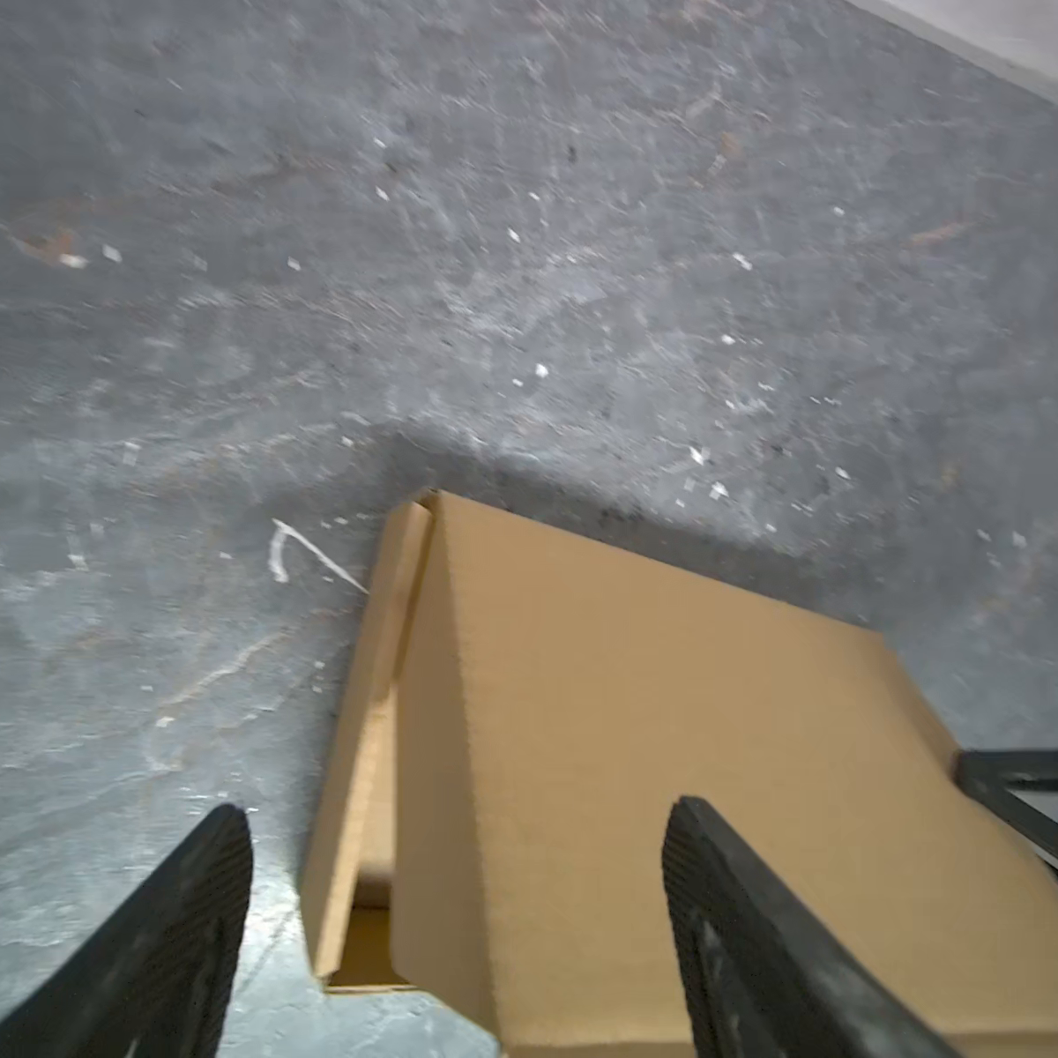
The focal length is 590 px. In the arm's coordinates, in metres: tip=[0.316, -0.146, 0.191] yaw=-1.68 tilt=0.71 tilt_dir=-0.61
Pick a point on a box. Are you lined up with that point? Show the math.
Box: pixel (569, 685)
Going straight down, the gripper lands at: (302, 685)
Offset right in the image ≈ 0.064 m
Offset up in the image ≈ 0.010 m
Image right, in the arm's axes = (cos(yaw), sin(yaw)) = (cos(-1.68), sin(-1.68)) = (-0.109, -0.994)
Image up, in the arm's axes = (-sin(yaw), cos(yaw)) = (0.994, -0.109)
Move = offset right × image right + offset up × image up = 0.064 × (-0.109, -0.994) + 0.010 × (0.994, -0.109) = (0.003, -0.065) m
Goal = tip + move = (0.316, -0.146) + (0.003, -0.065) = (0.319, -0.211) m
Distance to move = √(0.003² + (-0.065)²) = 0.065 m
Lined up (within 0.02 m)? 0.065 ≥ 0.02, so no
